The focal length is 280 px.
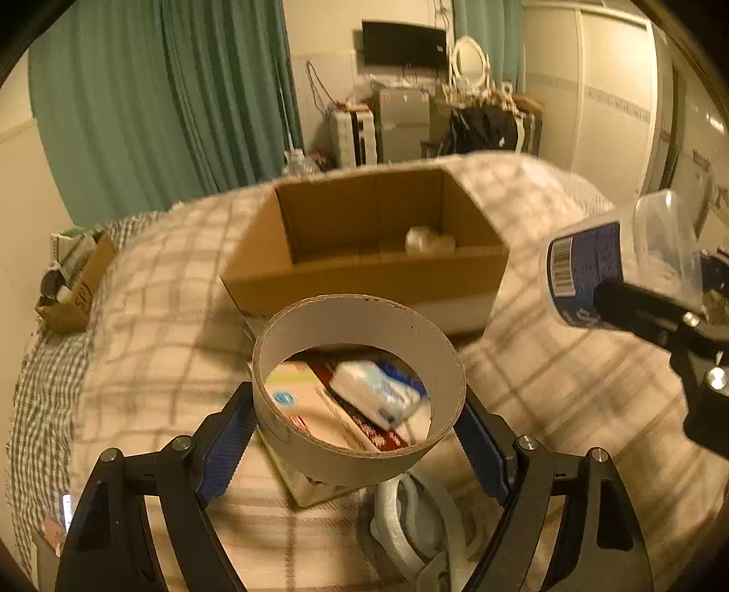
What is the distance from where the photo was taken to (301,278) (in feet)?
0.621

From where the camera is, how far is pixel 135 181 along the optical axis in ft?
3.103

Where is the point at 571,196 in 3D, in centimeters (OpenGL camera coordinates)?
(39.1, 20.8, -35.9)

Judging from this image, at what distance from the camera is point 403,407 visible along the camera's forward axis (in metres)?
0.168

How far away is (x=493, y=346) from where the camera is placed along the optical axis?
0.224 m

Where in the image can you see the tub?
[614, 264]

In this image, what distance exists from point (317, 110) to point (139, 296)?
7.213 feet

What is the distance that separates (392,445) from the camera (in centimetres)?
15.6

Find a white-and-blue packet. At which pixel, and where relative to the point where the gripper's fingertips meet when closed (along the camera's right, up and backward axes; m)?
(377, 394), offset (0.015, -0.017, -0.039)

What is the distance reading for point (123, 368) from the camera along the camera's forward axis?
0.193 m

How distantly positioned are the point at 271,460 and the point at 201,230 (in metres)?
0.354

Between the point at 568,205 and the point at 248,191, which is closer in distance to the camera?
the point at 568,205

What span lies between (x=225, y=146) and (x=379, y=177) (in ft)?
7.185

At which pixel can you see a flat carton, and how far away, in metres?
(300,410), 0.163 metres

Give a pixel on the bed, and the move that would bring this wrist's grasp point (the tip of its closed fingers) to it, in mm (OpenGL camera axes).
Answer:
(569, 391), offset (145, -19, -11)

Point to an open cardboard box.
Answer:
(364, 254)

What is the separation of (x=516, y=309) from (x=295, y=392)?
0.208 metres

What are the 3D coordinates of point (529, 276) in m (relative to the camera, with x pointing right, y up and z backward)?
(0.190, 0.038, -0.260)

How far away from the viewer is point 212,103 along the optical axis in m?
1.515

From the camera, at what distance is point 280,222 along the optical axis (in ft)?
1.062

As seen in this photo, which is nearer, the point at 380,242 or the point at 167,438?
the point at 167,438

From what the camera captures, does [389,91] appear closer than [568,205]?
No
